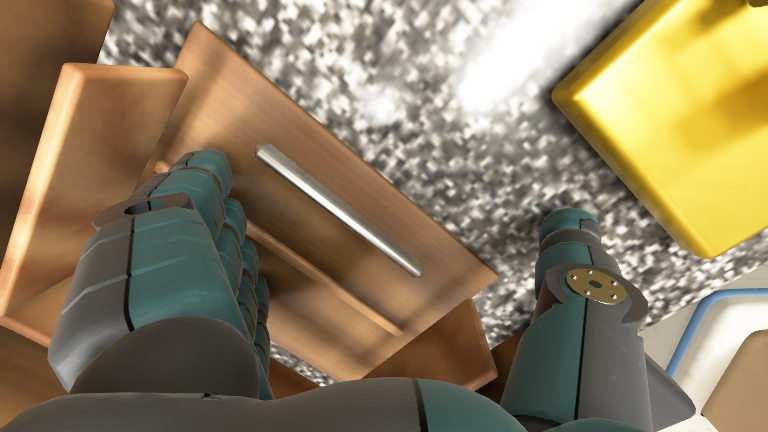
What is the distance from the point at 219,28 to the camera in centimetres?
14.1

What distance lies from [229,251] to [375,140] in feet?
0.298

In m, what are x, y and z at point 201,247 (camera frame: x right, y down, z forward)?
(-0.043, 0.007, 0.069)

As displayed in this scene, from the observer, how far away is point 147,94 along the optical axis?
0.110m

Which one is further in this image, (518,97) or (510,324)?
(510,324)

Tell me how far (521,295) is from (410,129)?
13.5 cm

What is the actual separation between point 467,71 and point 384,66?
4.1cm

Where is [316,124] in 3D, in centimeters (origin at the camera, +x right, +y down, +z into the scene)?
(-3.6, -4.9, 15.4)

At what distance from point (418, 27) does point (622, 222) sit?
6.28 inches

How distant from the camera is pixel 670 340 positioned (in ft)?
1.482

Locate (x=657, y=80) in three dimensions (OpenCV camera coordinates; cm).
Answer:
(11.4, -5.6, 12.1)

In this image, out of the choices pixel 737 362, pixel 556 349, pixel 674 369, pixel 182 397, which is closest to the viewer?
pixel 182 397

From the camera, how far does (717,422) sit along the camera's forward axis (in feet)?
1.389

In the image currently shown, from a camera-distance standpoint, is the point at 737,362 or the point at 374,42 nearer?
the point at 374,42

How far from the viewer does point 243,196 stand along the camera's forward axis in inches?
6.87

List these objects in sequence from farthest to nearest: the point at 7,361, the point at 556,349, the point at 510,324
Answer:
1. the point at 510,324
2. the point at 7,361
3. the point at 556,349

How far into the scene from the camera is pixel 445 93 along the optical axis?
14.7 centimetres

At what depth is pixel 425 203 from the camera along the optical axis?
0.568 ft

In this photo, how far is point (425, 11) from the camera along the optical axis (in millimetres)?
133

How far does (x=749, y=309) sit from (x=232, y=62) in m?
0.614

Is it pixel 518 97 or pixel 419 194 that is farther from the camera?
pixel 419 194

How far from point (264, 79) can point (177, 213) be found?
0.095m

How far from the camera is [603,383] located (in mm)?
74
